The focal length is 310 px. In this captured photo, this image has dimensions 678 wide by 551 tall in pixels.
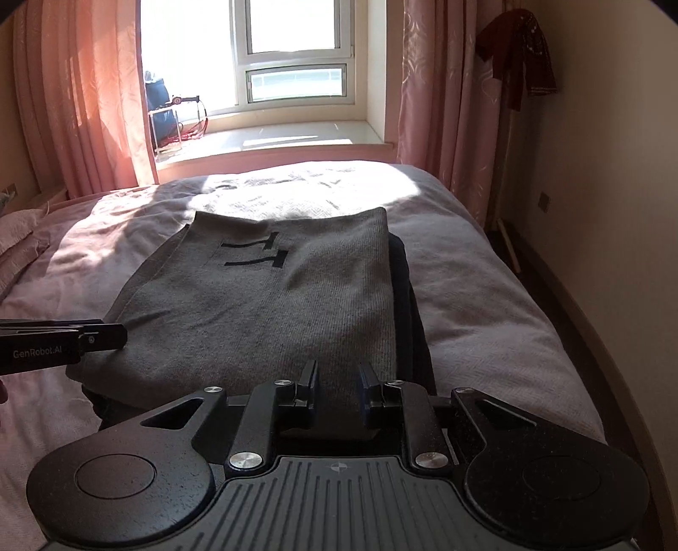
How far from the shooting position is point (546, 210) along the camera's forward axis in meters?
1.370

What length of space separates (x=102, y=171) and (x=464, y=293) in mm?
1776

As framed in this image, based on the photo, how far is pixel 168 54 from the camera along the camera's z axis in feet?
4.957

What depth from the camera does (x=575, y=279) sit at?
1.204 m

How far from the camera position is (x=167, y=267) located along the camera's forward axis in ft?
0.928

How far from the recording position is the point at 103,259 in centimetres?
59.7

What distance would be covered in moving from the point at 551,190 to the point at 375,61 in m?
1.217

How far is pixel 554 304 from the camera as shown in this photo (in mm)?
1312

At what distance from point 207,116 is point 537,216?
2196 mm

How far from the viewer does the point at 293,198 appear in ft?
2.318

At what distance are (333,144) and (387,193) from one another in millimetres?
952

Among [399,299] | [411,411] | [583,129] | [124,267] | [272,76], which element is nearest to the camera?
[411,411]

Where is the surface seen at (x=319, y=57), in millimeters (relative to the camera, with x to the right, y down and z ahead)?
(-104, -1622, 1738)

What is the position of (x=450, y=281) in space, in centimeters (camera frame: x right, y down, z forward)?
(16.5, -1.6, 43.0)

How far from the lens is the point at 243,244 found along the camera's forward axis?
31.9 cm

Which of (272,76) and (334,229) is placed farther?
(272,76)

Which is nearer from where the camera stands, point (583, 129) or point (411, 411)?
point (411, 411)

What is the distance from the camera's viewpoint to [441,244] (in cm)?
50.3

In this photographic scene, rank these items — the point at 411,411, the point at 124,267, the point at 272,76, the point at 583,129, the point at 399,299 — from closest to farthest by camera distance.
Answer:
the point at 411,411
the point at 399,299
the point at 124,267
the point at 583,129
the point at 272,76

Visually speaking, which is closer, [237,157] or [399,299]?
[399,299]

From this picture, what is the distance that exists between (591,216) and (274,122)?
204.4 centimetres

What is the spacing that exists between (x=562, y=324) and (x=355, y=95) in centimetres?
194.4

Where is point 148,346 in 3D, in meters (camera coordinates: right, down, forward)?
(-0.128, 0.037, 0.188)
